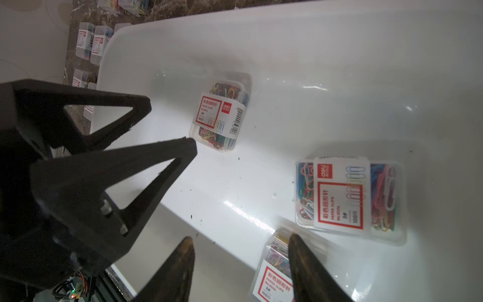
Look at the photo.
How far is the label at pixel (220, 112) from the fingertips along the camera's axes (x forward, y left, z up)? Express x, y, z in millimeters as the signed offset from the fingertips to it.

(77, 21, 86)

